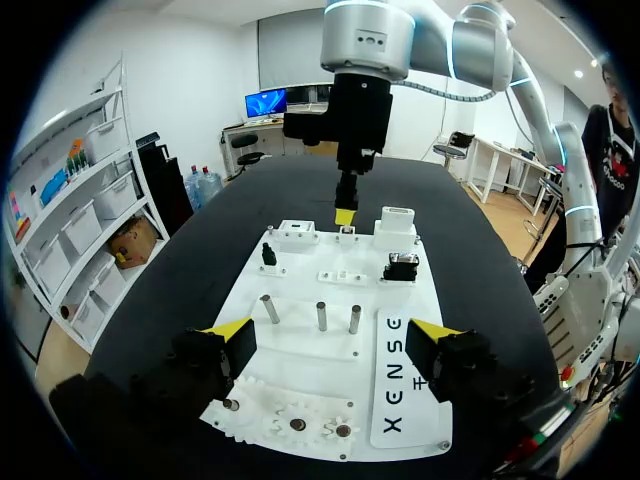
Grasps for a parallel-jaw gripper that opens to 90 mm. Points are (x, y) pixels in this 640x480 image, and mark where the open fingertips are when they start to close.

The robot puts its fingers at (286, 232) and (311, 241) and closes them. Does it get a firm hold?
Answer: No

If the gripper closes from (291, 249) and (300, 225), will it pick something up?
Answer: Yes

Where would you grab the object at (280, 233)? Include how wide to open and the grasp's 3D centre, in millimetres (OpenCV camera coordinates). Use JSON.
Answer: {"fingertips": [[273, 235], [323, 236]], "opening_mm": 80, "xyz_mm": [-50, -13, 326]}

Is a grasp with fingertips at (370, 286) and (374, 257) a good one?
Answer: No

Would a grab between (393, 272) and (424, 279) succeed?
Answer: No

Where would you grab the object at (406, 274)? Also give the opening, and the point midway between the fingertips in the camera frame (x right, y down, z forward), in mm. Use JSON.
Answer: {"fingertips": [[386, 257], [405, 294]], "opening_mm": 63, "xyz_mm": [78, 36, 243]}

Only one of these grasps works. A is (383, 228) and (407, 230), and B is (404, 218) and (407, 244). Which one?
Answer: B

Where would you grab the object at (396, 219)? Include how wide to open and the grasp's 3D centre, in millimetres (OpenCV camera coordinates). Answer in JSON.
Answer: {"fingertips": [[368, 226], [422, 233]], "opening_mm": 80, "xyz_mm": [94, -21, 290]}

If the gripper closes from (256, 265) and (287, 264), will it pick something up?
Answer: Yes

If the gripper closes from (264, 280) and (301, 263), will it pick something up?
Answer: No

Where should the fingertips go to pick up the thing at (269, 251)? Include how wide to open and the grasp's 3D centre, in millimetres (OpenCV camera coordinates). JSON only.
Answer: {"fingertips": [[251, 263], [293, 263]], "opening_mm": 57, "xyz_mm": [-74, 24, 263]}

